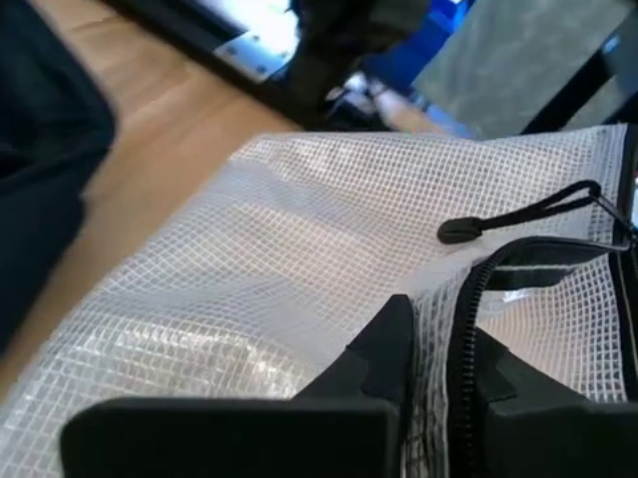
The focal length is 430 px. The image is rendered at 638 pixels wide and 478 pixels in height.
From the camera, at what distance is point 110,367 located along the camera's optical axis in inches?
8.23

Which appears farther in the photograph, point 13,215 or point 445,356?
point 13,215

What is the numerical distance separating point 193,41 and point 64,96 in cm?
19.0

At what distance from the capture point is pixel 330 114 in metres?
0.429

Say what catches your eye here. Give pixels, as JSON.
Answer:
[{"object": "black zipper pull cord", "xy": [516, 217]}, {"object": "clear mesh zip pouch", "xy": [330, 252]}]

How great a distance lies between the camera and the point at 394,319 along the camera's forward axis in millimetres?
86

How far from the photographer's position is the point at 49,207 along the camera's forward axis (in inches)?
8.39

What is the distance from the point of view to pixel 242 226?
272mm

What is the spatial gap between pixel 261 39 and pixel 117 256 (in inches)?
11.00

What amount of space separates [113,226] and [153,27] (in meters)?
0.226

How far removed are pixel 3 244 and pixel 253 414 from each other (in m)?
0.209

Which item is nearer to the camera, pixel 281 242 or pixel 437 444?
pixel 437 444

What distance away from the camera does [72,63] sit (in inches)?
9.88

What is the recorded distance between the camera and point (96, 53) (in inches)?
14.90

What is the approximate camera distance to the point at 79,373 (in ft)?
0.681

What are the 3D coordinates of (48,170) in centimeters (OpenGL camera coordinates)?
(-12.9, 3.3, -21.9)

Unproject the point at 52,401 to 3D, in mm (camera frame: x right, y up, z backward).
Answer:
(-117, -72, -201)

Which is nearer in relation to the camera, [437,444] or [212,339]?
[437,444]
